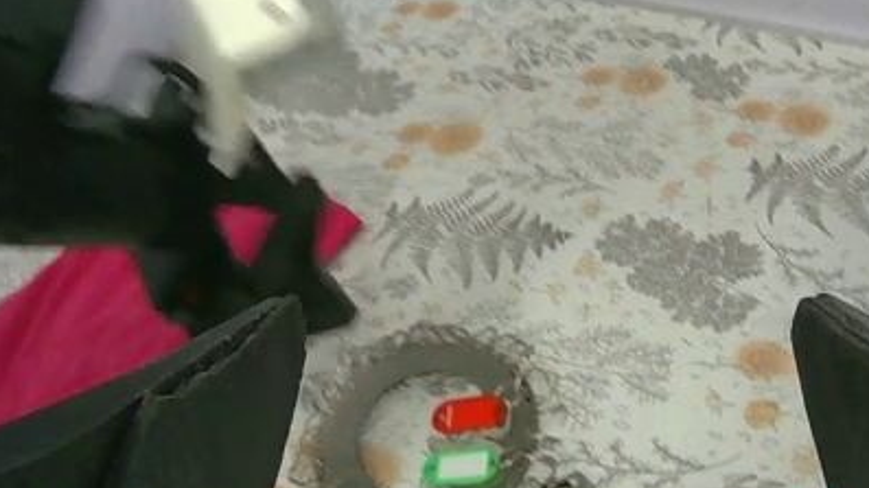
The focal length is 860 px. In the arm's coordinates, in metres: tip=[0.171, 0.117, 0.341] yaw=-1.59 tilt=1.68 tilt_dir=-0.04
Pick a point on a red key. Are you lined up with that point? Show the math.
Red key: pixel (487, 410)
Going straight down, the gripper lands: below the picture
Gap right in the picture ≈ -0.095 m
Gap up in the picture ≈ 0.200 m
Picture right, in the arm's axes = (cos(yaw), sin(yaw)) = (cos(-1.59), sin(-1.59)) = (-0.019, -1.000)
Picture up, in the arm's axes = (-sin(yaw), cos(yaw)) = (1.000, -0.019)
Move = gap right × picture right + gap up × picture up = -0.095 × (-0.019, -1.000) + 0.200 × (1.000, -0.019) = (0.202, 0.091) m
Target = tip + move = (0.171, 0.117) + (0.202, 0.091) = (0.373, 0.208) m
Distance to move = √(0.202² + 0.091²) = 0.222 m
Lined up (within 0.02 m)? 0.222 ≥ 0.02, so no
